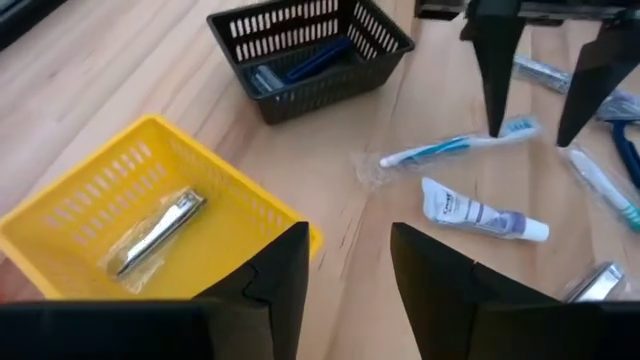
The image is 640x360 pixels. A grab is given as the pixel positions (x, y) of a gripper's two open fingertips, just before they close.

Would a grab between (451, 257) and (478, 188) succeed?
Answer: Yes

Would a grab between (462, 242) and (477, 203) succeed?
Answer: Yes

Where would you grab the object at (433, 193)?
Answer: [[470, 192], [485, 251]]

